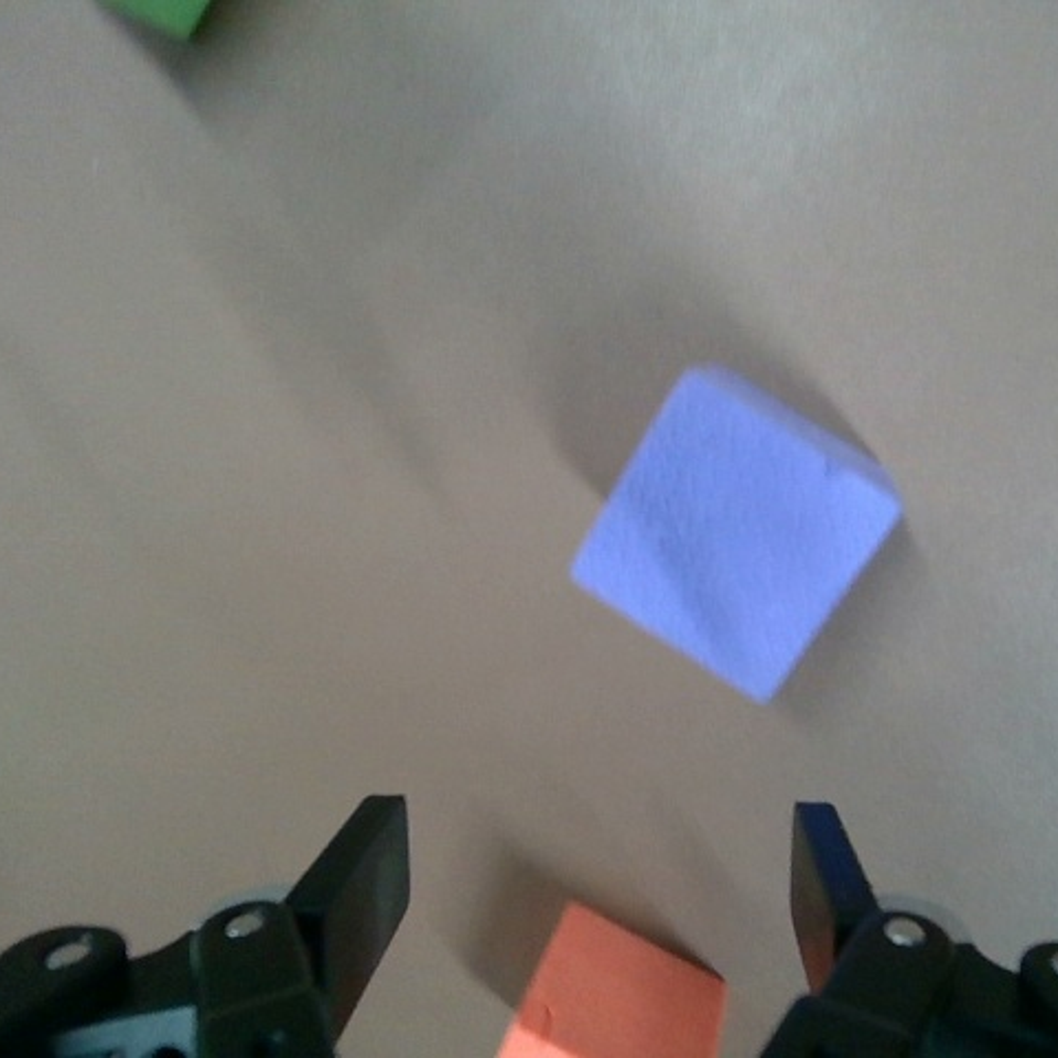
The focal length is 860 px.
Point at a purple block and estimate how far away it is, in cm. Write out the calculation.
Position in the image: (746, 516)
Edge pixels: (631, 461), (840, 597)
Apparent size = √((840 − 631)² + (597 − 461)²) = 249 px
Real size ≈ 5.9 cm
Depth = focal length × real size ÷ apparent size = 860 × 5.9 ÷ 249 = 20.4 cm
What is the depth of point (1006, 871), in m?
0.269
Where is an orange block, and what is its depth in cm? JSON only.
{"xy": [609, 997], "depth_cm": 28.4}
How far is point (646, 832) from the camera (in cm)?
29.4
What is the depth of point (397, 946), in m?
0.329
